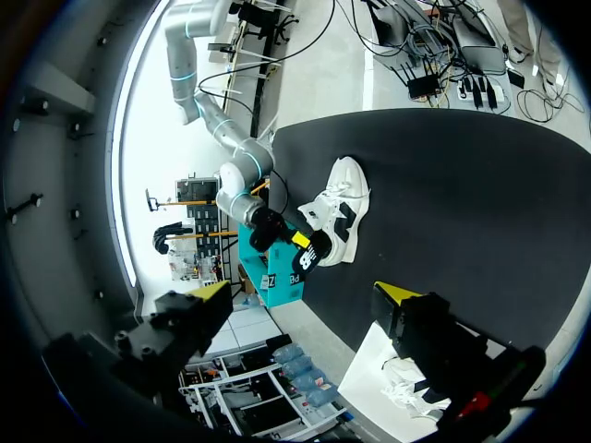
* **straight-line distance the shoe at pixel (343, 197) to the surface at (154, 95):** 3.5 m
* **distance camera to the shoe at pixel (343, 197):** 0.5 m
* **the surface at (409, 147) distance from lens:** 0.3 m
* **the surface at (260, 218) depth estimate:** 0.5 m
